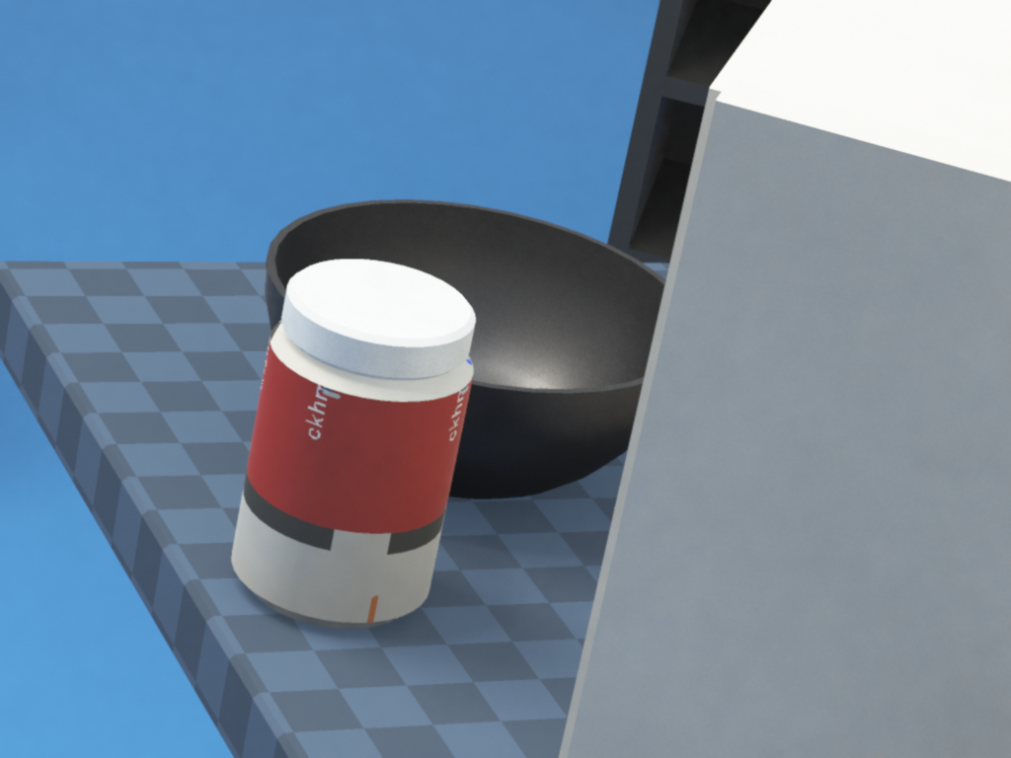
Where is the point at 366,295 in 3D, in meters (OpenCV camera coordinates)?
(-0.044, -0.027, 1.184)

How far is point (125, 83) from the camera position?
11.552 ft

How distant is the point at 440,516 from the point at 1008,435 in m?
0.320

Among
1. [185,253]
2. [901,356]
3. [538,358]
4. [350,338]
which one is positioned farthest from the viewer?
[185,253]

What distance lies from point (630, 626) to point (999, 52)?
182 mm

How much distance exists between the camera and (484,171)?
3490mm

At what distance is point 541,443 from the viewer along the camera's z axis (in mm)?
1257

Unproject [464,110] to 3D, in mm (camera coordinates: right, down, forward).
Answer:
(-40, -264, 3624)

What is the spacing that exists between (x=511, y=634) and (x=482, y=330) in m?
0.187

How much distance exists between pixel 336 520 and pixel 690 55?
1.797m

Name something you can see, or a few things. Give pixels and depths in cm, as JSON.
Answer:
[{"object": "jar", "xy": [354, 443], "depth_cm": 117.0}]

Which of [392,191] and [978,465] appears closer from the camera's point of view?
[978,465]

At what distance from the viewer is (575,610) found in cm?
124.7

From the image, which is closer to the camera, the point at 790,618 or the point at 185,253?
the point at 790,618

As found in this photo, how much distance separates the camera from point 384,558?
119.2cm

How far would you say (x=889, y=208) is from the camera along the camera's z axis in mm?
910

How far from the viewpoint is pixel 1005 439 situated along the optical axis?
0.925m

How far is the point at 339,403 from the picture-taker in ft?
3.823
